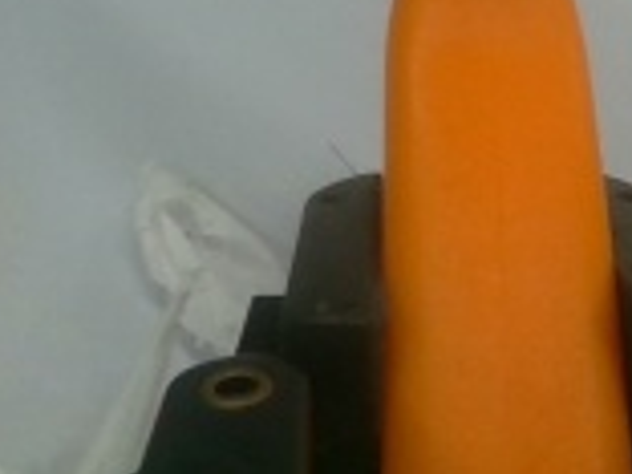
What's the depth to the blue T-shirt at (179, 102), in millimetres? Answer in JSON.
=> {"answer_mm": null}
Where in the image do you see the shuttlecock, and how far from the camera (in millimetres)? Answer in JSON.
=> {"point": null, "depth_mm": null}
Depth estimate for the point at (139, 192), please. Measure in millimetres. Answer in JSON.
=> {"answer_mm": 198}
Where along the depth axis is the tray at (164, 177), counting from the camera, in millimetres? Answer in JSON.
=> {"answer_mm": null}
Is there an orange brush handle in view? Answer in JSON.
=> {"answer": true}
